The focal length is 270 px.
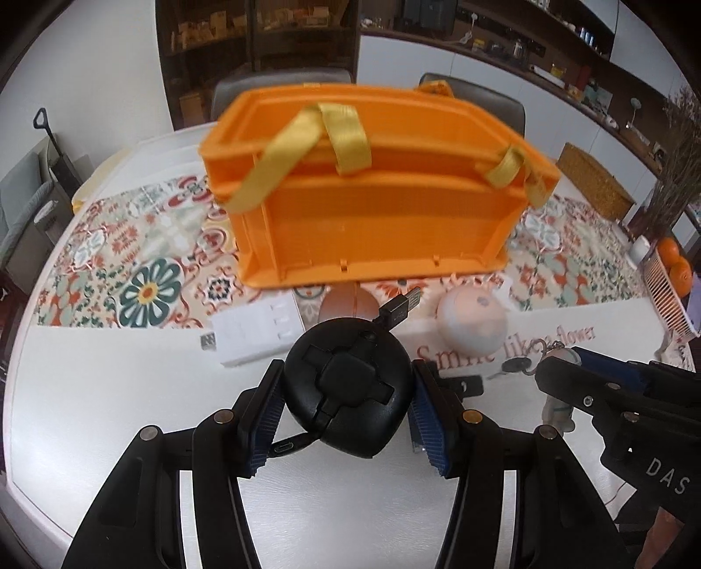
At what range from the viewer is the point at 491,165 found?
0.512 ft

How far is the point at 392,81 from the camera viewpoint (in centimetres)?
81.6

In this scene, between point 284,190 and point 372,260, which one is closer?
point 284,190

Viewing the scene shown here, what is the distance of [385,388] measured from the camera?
0.321ft

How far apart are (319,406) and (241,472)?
0.132 ft

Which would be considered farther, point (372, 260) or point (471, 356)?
point (372, 260)

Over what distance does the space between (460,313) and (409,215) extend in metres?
0.09

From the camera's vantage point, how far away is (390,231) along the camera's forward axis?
0.742ft

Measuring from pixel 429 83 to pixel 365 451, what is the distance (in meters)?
0.36

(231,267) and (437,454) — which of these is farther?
(231,267)

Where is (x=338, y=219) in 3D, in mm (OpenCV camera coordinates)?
(-7, -61, 206)

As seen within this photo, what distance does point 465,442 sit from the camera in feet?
0.23

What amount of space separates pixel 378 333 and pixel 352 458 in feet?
0.40

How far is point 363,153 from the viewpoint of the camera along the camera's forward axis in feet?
0.46

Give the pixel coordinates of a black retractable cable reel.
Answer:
(348, 388)

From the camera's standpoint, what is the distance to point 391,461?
174 millimetres

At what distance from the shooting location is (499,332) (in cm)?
20.9

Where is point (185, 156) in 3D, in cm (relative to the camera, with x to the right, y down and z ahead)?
(-33.2, -29.1, 42.1)
